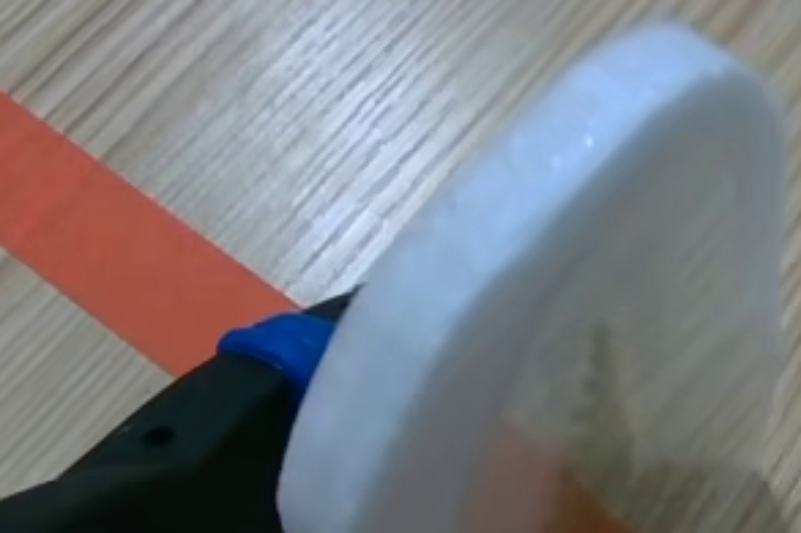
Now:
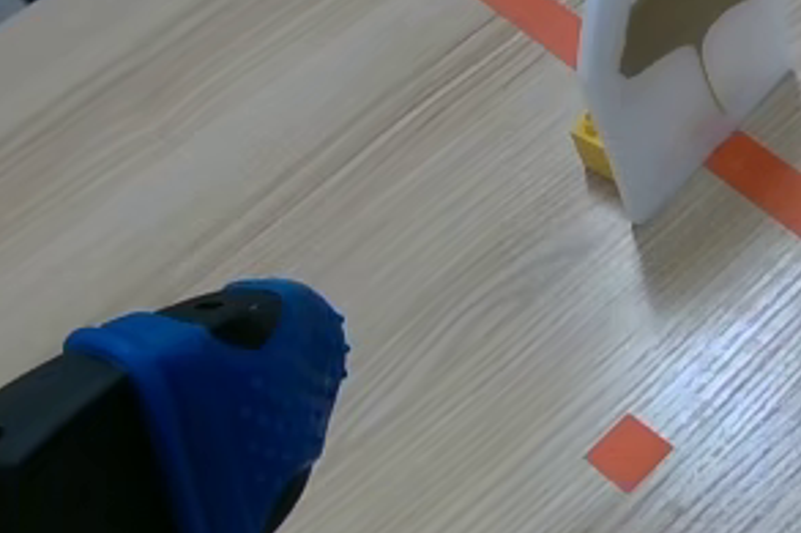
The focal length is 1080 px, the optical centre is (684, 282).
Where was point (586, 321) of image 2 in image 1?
out of view
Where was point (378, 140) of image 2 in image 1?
out of view
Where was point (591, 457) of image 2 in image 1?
out of view
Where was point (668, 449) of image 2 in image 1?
out of view
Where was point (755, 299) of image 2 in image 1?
out of view
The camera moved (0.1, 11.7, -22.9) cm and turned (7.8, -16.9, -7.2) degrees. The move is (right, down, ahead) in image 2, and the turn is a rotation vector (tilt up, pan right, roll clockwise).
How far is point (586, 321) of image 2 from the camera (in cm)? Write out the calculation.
Same point in image 1: out of view, so can't triangulate
Depth by eye ≈ 34.9 cm
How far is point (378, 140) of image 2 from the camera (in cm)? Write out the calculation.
Same point in image 1: out of view, so can't triangulate
Depth by eye ≈ 40.5 cm
